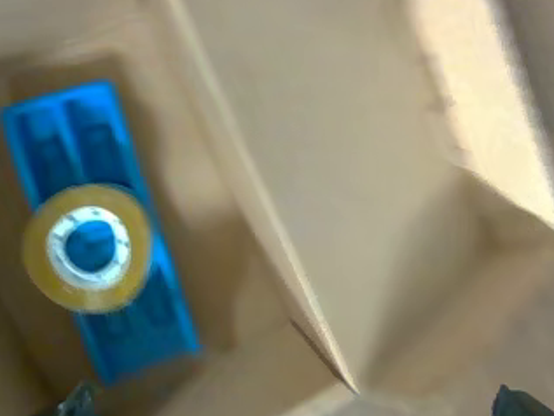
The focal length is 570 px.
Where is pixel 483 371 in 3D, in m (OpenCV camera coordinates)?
(0.134, 0.106, 0.361)

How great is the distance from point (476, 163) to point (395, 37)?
7.9cm

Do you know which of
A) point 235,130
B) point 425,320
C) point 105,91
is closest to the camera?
point 235,130

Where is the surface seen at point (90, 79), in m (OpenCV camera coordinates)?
(-0.096, -0.066, 0.297)

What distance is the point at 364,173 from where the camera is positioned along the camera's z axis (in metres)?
0.255

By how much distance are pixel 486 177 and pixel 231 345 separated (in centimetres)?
16.9

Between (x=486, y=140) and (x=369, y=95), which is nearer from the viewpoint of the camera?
(x=369, y=95)

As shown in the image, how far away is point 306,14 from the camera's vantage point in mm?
250

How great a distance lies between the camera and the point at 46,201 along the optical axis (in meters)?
0.262

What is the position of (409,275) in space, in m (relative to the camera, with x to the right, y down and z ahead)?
(0.062, 0.031, 0.261)

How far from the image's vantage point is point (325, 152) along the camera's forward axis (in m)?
0.243

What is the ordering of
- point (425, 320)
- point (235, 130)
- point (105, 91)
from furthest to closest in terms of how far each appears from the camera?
point (105, 91) → point (425, 320) → point (235, 130)

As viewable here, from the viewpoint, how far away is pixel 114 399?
31.0cm

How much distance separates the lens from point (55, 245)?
0.260 metres

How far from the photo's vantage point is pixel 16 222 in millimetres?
294

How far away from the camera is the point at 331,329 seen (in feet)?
0.752

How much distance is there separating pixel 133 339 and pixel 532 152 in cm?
22.5

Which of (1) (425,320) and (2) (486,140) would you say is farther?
(2) (486,140)

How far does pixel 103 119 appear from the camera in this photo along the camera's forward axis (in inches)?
11.42

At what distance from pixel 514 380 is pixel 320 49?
0.257m

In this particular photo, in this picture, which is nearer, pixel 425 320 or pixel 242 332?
pixel 425 320

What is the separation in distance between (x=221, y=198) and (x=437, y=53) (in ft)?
0.452

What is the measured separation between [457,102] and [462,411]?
20.1 cm
